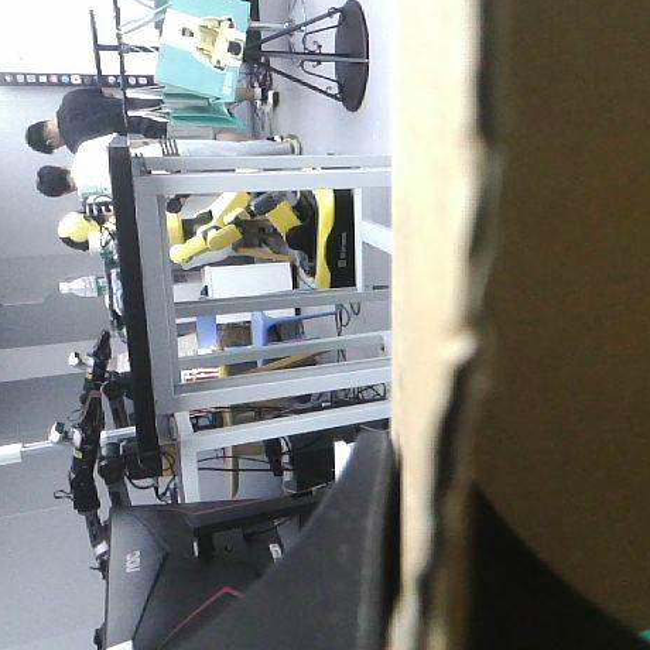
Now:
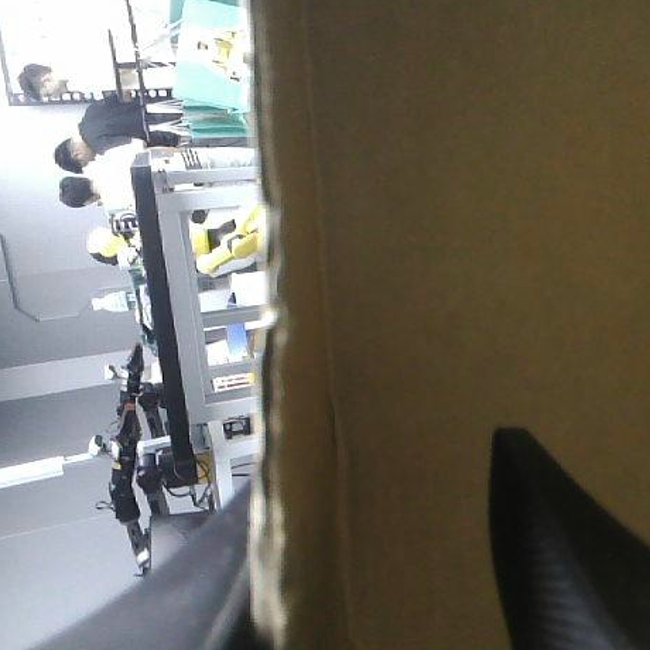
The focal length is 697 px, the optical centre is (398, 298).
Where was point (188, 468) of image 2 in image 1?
[152, 459]
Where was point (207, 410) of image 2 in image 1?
[175, 401]
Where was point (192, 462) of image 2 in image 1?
[157, 454]
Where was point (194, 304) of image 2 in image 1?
[167, 293]
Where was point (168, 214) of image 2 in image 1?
[145, 197]
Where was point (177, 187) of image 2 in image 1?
[155, 171]
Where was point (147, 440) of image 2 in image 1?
[111, 429]
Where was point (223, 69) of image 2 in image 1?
[208, 57]
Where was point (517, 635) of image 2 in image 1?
on the gripper
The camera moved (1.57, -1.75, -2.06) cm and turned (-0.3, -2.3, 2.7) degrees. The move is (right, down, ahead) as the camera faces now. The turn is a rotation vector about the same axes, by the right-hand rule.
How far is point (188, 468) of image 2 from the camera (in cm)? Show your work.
Match in image 1: (152, 459)
Lens distortion: small
Without the rotation = (152, 459) rotated by (0.3, 2.3, -2.7) degrees = (191, 464)
Disparity in y = 464 - 468 = -4 px, too small to triangulate
Depth by eye ≈ 198.2 cm
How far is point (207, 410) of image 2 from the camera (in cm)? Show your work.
Match in image 1: (175, 401)
Lens distortion: small
Without the rotation = (175, 401) rotated by (0.3, 2.3, -2.7) degrees = (211, 406)
Disparity in x = 211 - 207 = 4 px, too small to triangulate
Depth by eye ≈ 191.1 cm
